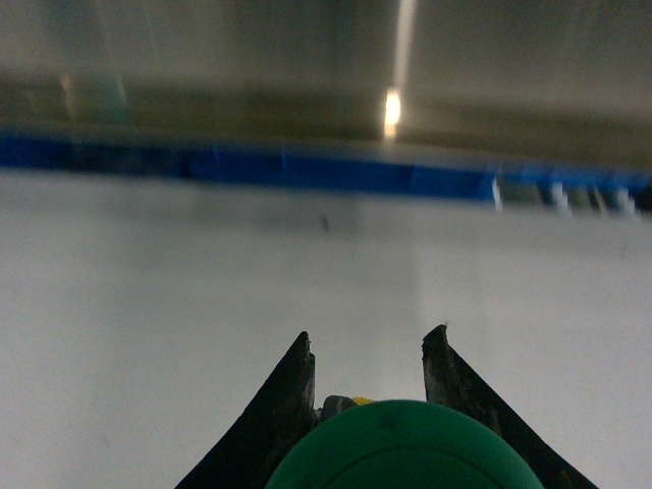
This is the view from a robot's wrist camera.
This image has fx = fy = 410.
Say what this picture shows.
It shows a close-up of dark gripper fingers and a rounded green object against a blurry pale surface, with a blue strip and a shiny metallic-looking band at the top.

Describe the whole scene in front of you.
Two dark gripper fingers reach up from the bottom edge, with a smooth, rounded green object in front of them and a bit of yellow just behind it. Beyond them is a plain, pale grey surface, out of focus. Across the top runs a blue strip, with a shiny, brownish-grey band above it that reflects a bright spot of light.

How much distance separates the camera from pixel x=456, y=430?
6.2 cm

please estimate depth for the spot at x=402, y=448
5.9 cm

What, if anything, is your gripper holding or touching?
A rounded green object, apparently.

